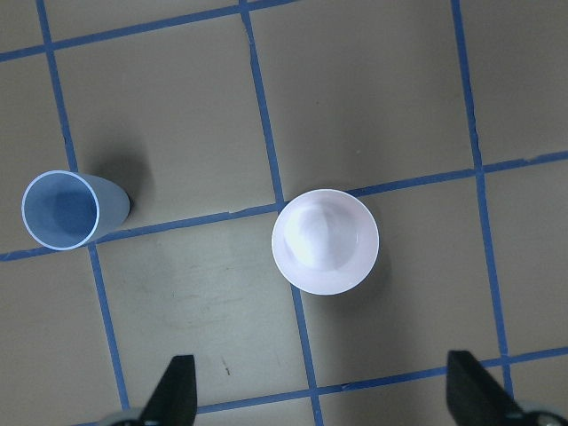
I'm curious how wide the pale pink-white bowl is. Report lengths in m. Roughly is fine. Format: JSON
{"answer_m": 0.12}

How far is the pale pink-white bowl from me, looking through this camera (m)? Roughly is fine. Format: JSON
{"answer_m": 0.50}

